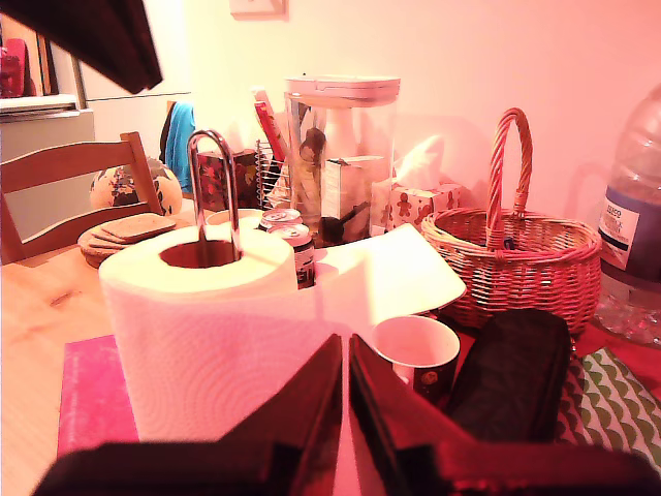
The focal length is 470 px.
Pick the nearer of the spot at pixel (79, 140) and the roll near (186, 311).
a: the roll near (186, 311)
b: the spot at pixel (79, 140)
a: the roll near (186, 311)
Less than 330 millimeters from the camera: is that where the spot at pixel (117, 378) is?
a: No
b: Yes
a: No
In this picture, how far from the camera is the spot at pixel (109, 41)?
a: 604 millimeters
b: 409 millimeters
c: 278 millimeters
d: 188 millimeters
d: 188 millimeters
Would you say the spot at pixel (23, 256) is behind the spot at pixel (249, 365), depth-wise, from the camera's view?
a: Yes
b: No
a: Yes
